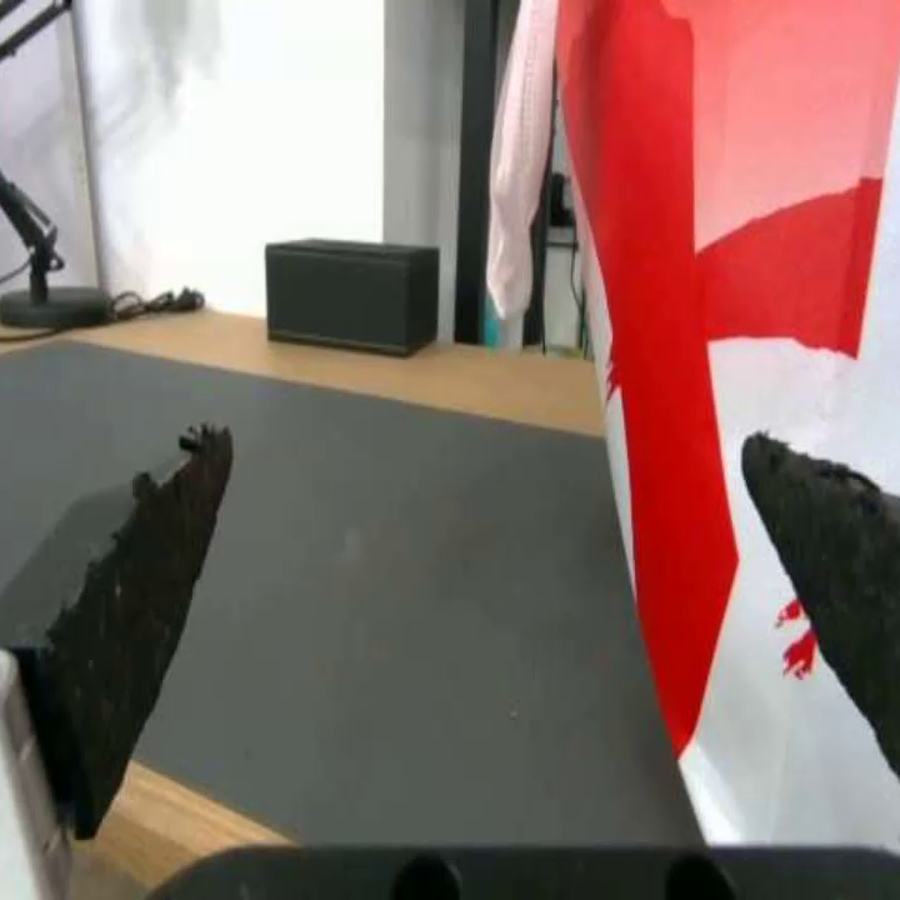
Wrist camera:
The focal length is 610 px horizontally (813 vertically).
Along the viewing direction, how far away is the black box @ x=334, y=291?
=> The camera is 0.769 metres from the black box @ x=334, y=291.
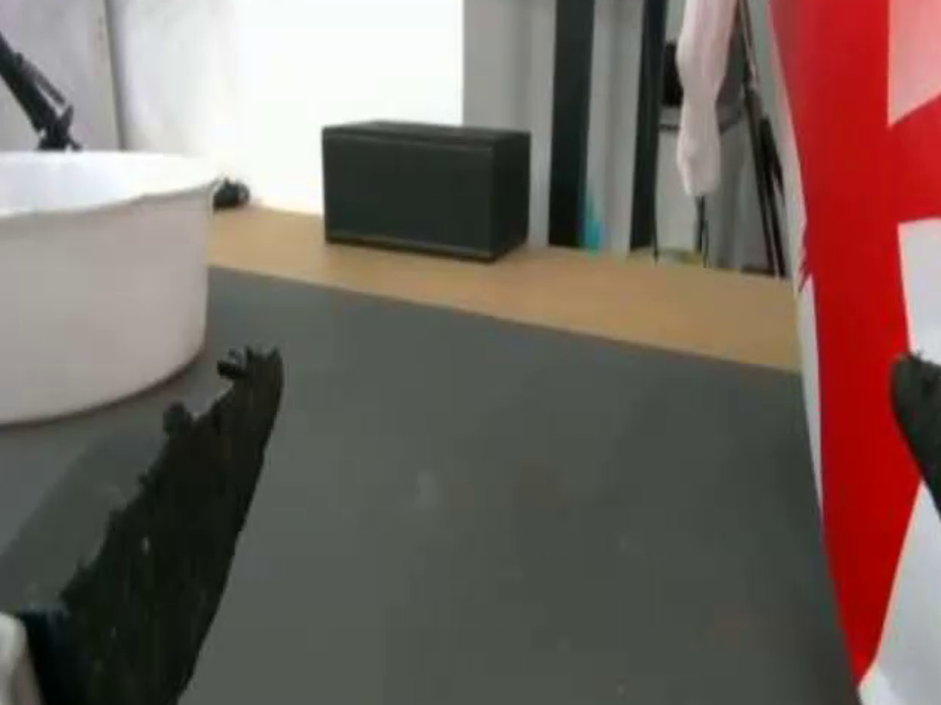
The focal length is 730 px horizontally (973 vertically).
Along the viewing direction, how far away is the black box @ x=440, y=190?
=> The camera is 0.759 metres from the black box @ x=440, y=190.
